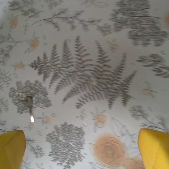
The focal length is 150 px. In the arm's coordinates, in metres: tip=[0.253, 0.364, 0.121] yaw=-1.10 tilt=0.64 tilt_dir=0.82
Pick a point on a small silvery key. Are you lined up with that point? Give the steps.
Small silvery key: at (29, 107)
Spot straight below the gripper: (101, 120)
Gap right in the picture ≈ -0.109 m
Gap up in the picture ≈ 0.018 m
Picture right, in the arm's axes = (cos(yaw), sin(yaw)) = (cos(-1.10), sin(-1.10)) = (0.454, -0.891)
Picture up, in the arm's axes = (-sin(yaw), cos(yaw)) = (0.891, 0.454)
Move = gap right · picture right + gap up · picture up = -0.109 · (0.454, -0.891) + 0.018 · (0.891, 0.454) = (-0.033, 0.105) m
Target = tip + move = (0.253, 0.364) + (-0.033, 0.105) = (0.220, 0.469) m
Distance to move = √((-0.033)² + 0.105²) = 0.110 m
Lined up (within 0.02 m)? 0.110 ≥ 0.02, so no
